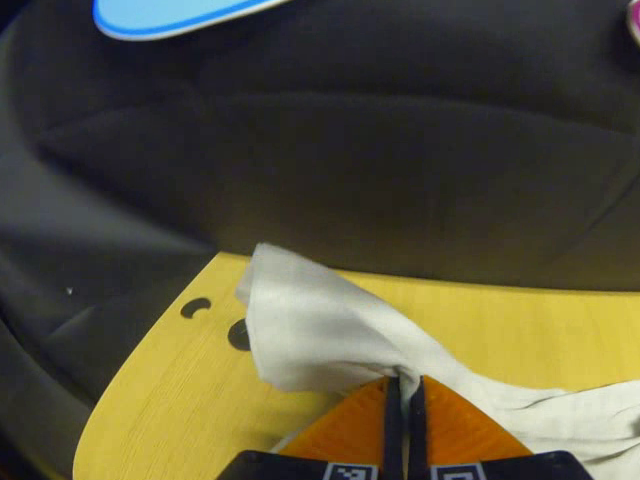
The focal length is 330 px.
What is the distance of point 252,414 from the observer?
263 mm

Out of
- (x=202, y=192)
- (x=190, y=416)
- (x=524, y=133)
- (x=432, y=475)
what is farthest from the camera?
(x=202, y=192)

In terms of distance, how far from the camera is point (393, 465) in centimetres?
6.7

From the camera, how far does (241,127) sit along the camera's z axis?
234 mm

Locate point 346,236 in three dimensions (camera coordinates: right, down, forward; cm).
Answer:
(2.7, -0.4, 32.9)

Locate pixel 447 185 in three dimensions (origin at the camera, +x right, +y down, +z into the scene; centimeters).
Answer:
(9.5, -4.7, 22.4)

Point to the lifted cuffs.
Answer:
[291,322]

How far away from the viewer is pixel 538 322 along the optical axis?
29.0 centimetres

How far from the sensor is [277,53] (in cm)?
17.0

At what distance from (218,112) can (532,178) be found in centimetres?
24.5

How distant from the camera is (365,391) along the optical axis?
4.77 inches

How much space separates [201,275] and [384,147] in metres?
0.37

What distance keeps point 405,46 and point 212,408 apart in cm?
37.1

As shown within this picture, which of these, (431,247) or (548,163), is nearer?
(548,163)

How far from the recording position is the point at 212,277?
460mm

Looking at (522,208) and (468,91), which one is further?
(522,208)

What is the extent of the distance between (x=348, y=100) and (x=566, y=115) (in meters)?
0.14

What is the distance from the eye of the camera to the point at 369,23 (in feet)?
0.45
